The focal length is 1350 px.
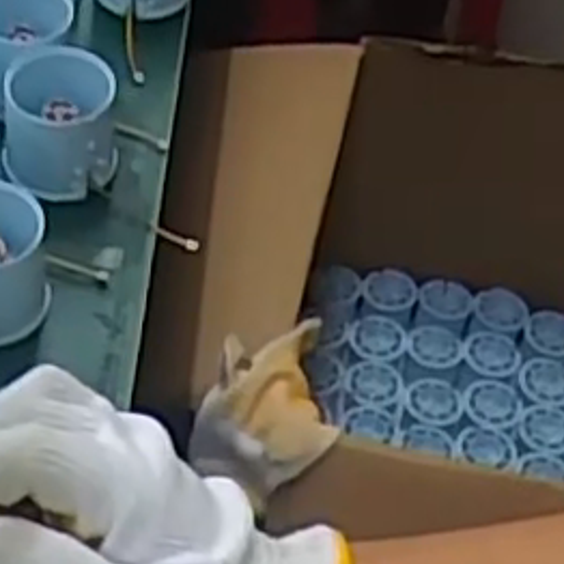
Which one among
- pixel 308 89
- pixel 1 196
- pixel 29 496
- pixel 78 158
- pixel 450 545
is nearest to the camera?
pixel 29 496

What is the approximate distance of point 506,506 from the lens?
95.8 cm

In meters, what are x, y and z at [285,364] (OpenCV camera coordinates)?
(0.002, 0.059, 0.973)

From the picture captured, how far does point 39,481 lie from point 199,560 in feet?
0.193

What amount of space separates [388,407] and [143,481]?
92.3cm

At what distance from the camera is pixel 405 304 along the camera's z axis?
1.458m

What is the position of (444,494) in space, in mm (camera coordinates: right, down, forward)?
(112, 147, 950)

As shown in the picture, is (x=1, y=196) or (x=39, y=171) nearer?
(x=1, y=196)

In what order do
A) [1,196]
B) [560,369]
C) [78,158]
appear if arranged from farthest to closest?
[560,369] > [78,158] > [1,196]

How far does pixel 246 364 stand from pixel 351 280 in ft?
1.762

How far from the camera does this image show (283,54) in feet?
4.069

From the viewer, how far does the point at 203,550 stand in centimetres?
44.2

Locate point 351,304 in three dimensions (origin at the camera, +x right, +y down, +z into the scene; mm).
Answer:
(74, 24, 1456)

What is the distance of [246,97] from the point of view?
1283 mm

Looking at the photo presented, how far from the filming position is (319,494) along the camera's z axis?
94.5 centimetres

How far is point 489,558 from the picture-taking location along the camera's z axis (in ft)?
1.630

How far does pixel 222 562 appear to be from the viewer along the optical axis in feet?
1.448

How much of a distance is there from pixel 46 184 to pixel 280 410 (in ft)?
1.148

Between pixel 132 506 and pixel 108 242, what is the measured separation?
224 millimetres

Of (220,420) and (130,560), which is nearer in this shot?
(130,560)

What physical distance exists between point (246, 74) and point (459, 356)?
1.228 ft

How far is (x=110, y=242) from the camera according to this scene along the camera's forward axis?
637 mm
